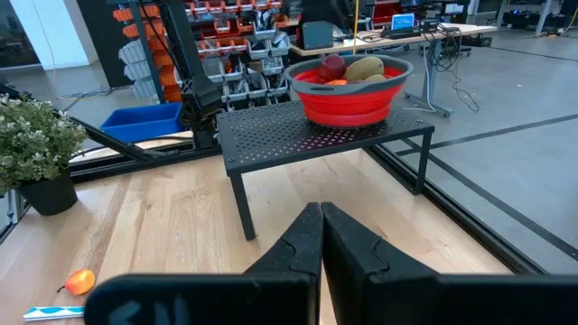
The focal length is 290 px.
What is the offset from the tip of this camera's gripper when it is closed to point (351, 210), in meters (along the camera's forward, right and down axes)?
(0.387, 0.093, 0.061)

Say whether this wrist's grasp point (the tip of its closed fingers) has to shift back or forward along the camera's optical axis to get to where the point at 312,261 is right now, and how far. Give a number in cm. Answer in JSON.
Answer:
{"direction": "back", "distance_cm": 4.7}

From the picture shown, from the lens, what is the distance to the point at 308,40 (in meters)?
2.218

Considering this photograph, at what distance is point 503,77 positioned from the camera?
12.382 ft

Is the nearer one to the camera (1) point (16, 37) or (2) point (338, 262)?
(2) point (338, 262)

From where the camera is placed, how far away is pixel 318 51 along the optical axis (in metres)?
2.203

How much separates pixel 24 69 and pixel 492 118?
6.761 m

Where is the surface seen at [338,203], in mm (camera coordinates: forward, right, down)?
(516, 84, 70)

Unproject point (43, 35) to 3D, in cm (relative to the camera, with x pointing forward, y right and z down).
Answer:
(433.8, -372.5, -193.6)

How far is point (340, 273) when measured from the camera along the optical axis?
0.076m

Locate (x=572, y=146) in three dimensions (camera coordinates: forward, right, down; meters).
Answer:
(2.215, 2.165, -0.133)

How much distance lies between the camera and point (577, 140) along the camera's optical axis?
2.298 m

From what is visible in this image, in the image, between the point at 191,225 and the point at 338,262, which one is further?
the point at 191,225

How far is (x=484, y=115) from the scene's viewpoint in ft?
9.310

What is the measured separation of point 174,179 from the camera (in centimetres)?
63.1

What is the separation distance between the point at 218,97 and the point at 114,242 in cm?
36.0

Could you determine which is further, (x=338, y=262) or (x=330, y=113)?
(x=330, y=113)

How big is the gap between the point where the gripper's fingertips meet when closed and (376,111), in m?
0.354

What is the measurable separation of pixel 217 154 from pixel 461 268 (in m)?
0.546

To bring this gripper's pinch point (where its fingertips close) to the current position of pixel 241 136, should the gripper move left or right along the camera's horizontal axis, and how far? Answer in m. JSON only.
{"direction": "left", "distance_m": 0.089}

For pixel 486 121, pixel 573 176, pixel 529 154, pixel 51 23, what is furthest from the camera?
pixel 51 23

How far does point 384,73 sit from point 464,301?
514 mm

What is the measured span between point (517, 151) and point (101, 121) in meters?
4.008

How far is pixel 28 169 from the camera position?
45.4cm

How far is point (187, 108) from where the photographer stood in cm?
64.6

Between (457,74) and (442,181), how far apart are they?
2.858 m

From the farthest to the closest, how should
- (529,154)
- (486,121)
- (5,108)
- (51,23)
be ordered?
1. (51,23)
2. (486,121)
3. (529,154)
4. (5,108)
